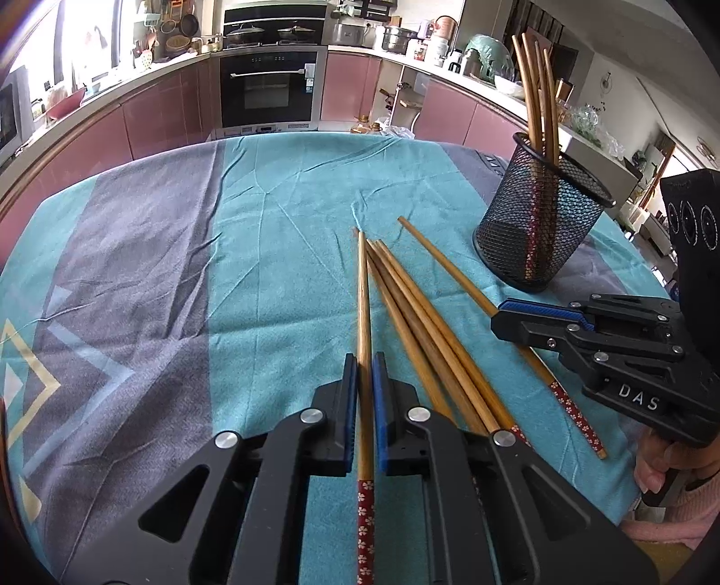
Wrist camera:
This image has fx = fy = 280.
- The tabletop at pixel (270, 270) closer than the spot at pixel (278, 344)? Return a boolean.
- false
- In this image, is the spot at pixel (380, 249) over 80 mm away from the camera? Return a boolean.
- true
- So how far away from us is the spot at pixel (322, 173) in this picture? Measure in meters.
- 0.238 m
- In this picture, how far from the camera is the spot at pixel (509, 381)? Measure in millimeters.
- 138 mm
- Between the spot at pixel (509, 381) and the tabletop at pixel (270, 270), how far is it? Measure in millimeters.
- 156 mm
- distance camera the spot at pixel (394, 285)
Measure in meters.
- 0.163 m
